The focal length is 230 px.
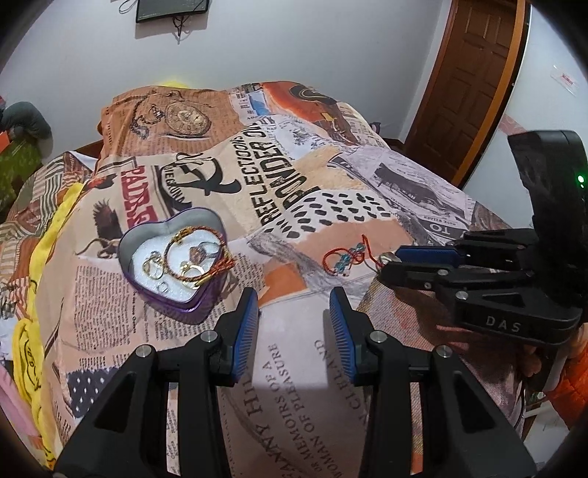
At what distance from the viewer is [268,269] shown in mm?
165

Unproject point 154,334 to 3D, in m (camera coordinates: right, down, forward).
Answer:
(-0.108, 0.075, 0.138)

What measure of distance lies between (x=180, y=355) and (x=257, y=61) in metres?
1.514

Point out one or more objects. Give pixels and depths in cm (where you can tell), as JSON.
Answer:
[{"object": "purple heart-shaped tin", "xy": [206, 300], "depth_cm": 15.6}, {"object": "bedspread", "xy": [423, 191], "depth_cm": 31.6}, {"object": "gold-and-red bangle", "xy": [191, 257]}, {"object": "silver ring", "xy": [388, 258]}, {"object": "wooden door", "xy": [474, 81]}]

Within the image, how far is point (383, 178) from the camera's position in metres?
0.318

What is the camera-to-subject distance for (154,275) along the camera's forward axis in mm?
150

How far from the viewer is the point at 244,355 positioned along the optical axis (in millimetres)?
81

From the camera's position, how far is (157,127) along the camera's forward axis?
15.71 inches

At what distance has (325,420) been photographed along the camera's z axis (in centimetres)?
8.4

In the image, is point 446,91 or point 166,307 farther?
point 446,91

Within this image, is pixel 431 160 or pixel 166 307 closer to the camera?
pixel 166 307

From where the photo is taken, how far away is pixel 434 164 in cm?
171.4

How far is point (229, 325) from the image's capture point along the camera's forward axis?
0.087 metres

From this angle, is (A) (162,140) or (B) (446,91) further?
(B) (446,91)

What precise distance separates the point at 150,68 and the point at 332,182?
1.362 m

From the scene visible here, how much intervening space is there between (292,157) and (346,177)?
0.345ft

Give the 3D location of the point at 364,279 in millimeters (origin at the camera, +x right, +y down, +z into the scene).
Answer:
(52, 31, 162)

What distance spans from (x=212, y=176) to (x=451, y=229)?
305 mm
